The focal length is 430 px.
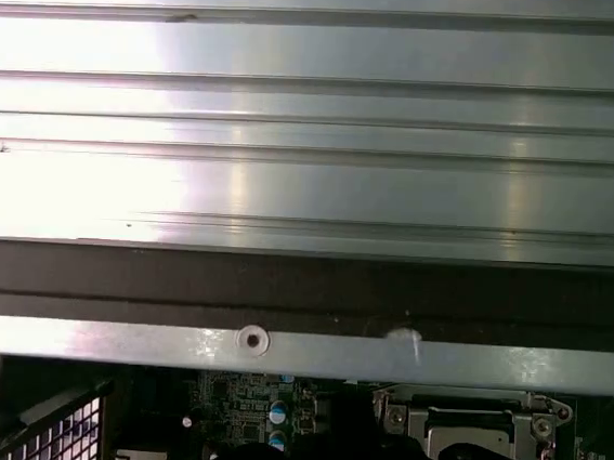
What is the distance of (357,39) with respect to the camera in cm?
23.2

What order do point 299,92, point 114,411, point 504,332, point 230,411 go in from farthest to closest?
1. point 299,92
2. point 230,411
3. point 114,411
4. point 504,332

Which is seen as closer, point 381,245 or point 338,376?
point 338,376

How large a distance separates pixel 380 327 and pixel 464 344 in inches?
0.51

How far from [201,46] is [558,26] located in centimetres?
19.2

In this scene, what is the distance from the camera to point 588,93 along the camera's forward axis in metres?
0.221

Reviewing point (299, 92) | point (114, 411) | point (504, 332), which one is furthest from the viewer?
point (299, 92)

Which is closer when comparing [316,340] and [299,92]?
[316,340]

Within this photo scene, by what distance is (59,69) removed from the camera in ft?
0.801

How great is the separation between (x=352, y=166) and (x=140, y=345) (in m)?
0.179

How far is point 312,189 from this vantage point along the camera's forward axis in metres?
0.232

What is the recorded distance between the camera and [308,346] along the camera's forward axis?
0.066 m

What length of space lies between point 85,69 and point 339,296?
24.2 cm

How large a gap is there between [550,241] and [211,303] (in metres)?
0.204

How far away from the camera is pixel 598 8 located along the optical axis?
0.219 m

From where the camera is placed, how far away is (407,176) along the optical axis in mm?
228

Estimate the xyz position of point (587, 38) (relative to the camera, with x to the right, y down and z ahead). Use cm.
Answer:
(14.8, -10.1, 22.1)

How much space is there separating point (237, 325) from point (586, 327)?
5.3 centimetres

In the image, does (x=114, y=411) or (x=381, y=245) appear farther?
(x=381, y=245)

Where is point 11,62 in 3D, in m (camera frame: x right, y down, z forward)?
(-0.168, -0.096, 0.246)

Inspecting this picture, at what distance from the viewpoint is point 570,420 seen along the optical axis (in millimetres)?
204

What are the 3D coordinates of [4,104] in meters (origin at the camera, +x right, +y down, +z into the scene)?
(-0.173, -0.072, 0.247)

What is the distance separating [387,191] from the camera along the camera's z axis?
0.228 metres
